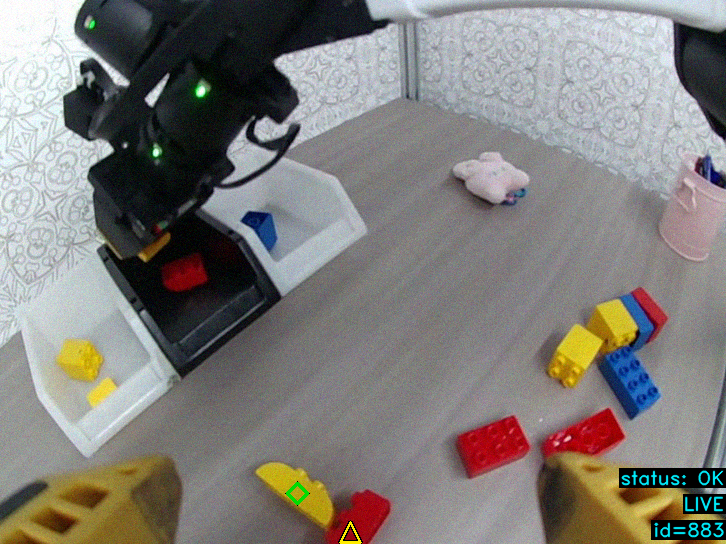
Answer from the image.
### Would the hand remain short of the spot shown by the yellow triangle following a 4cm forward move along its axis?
Yes

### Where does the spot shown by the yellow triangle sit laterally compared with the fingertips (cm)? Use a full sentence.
The arm's lateral step to align the jaws with the spot shown by the yellow triangle is 0.2cm left.

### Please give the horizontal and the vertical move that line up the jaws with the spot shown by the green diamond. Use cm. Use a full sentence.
Centering the claw on the spot shown by the green diamond means moving it 3.8cm left and 15.4cm down.

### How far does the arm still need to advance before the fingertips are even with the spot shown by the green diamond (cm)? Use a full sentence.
The gripper's remaining advance to be level with the spot shown by the green diamond is 10.0cm.

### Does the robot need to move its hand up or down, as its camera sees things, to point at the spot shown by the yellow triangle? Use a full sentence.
For pointing at the spot shown by the yellow triangle, the required shift in the wrist image is down.

